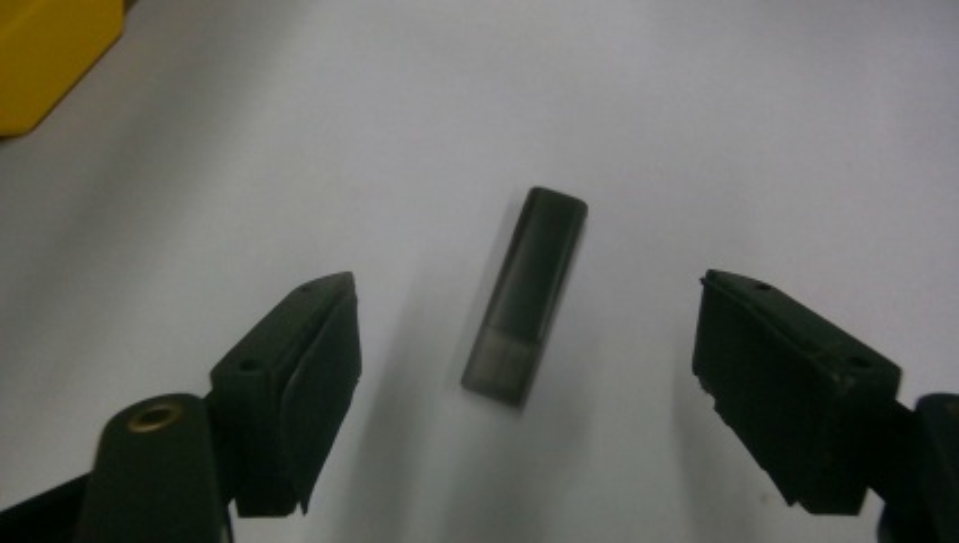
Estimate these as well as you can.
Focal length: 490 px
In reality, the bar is 0.018 m wide.
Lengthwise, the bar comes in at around 0.061 m.
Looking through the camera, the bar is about 0.131 m away.
